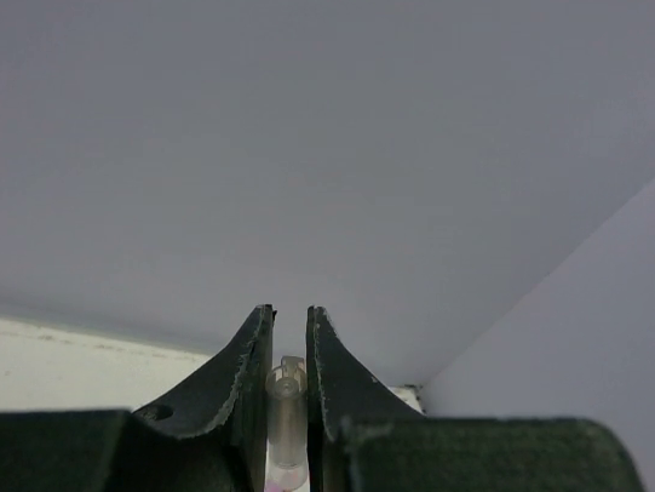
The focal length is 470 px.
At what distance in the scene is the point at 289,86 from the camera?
491mm

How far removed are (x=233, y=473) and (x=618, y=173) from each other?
2.726ft

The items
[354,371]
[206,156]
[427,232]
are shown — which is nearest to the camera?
[354,371]

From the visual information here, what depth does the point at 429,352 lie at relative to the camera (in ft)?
3.03

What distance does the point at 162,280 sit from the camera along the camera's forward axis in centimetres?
61.5

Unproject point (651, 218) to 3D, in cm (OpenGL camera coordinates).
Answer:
(52.9, 4.5, -76.4)

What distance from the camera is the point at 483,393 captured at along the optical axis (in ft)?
2.97

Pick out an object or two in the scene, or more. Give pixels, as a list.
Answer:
- clear cap (287, 412)

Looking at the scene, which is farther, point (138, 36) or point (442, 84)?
point (442, 84)

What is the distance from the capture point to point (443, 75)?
530 mm

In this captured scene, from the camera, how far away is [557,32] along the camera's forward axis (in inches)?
20.89

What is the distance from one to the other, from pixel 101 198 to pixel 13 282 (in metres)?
0.16

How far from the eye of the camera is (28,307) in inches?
22.88

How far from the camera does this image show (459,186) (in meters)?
0.66

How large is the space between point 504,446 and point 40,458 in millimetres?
32

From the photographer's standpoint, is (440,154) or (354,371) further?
(440,154)

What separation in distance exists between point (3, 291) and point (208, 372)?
0.59 meters

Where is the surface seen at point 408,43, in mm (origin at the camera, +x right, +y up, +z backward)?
(85, 214, -492)
